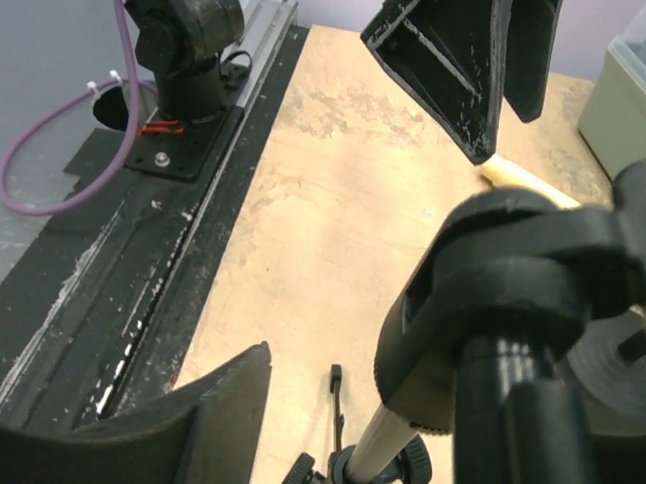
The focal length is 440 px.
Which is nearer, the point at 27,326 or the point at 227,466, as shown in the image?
the point at 227,466

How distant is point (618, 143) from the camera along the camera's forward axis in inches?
18.34

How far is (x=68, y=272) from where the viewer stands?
1.208 feet

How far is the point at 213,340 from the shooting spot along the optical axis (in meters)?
0.348

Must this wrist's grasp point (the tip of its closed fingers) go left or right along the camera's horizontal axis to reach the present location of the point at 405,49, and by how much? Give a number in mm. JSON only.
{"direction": "right", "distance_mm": 26}

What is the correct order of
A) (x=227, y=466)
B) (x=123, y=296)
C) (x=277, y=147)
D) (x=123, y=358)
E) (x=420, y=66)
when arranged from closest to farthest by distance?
(x=227, y=466) → (x=420, y=66) → (x=123, y=358) → (x=123, y=296) → (x=277, y=147)

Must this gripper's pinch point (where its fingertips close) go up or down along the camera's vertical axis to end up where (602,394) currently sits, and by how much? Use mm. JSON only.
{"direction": "down", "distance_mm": 82}

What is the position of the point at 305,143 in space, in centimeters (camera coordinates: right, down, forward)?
(-1.8, -10.9, 49.4)

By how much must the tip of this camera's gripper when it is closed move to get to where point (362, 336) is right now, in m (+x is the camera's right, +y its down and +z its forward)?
(0.020, 0.039, 0.210)

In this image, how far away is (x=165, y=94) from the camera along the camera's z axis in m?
0.452

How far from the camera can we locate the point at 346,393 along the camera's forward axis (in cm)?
32.6

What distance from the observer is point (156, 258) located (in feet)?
1.270

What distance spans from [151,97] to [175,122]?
52mm

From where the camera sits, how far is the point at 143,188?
431 mm

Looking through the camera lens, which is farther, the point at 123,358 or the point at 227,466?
the point at 123,358

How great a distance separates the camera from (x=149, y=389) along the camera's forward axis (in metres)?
0.324

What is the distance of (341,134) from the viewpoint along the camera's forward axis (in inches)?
19.99

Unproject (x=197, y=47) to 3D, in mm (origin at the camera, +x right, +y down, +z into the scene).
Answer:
(-107, -168, 392)

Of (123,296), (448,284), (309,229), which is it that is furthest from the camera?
(309,229)

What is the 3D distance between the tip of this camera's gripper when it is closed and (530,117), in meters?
0.224

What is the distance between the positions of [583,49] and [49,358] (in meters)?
0.747

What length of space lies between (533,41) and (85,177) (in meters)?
0.394

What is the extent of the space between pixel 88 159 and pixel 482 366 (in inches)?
18.33

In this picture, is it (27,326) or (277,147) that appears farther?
(277,147)

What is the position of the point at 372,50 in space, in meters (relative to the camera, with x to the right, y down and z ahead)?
(0.024, -0.091, 0.208)

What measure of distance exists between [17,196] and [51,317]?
134mm
